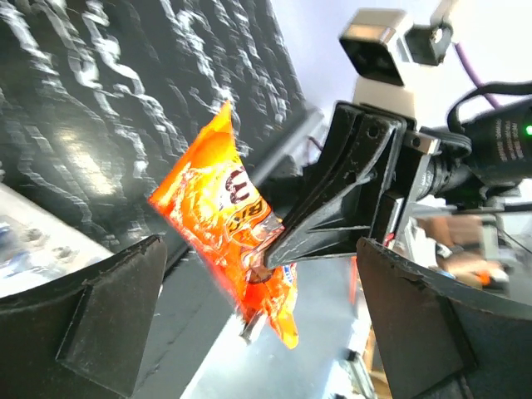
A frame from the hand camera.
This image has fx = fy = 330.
the orange pouch at (208, 197) lateral position vs fingertips (m; positive means right) ... -0.027
the orange pouch at (208, 197) distance along gripper axis (m) ... 0.022
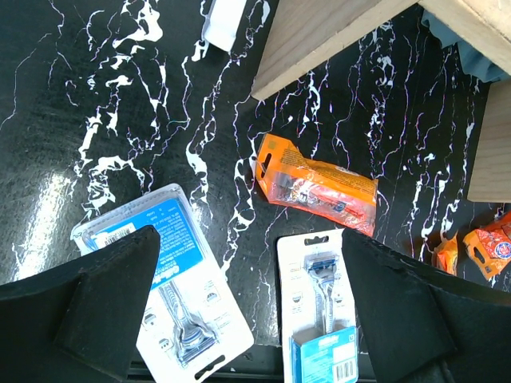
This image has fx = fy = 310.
the orange pouch at (323, 189) lateral position vs fingertips (m; use signs: + is right) ... 0.075
the orange pouch at (323, 189) distance along gripper axis (m) ... 0.147
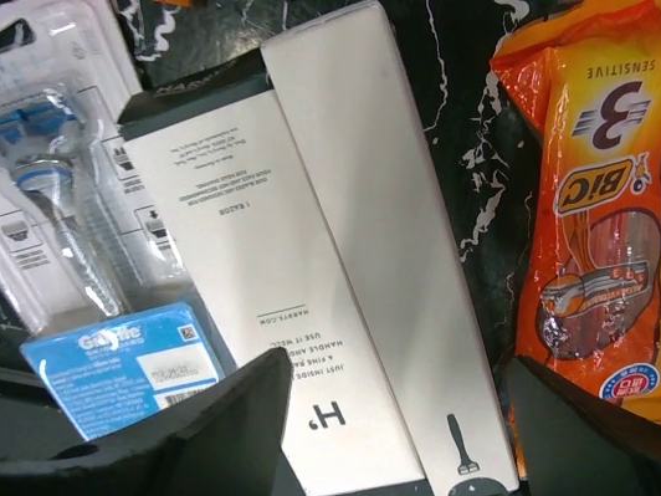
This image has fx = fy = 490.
the orange pouch at (598, 75) lateral position vs fingertips (m; count right as positive) ... 0.061
the orange pouch at (598, 75) distance along gripper axis (m) ... 0.064
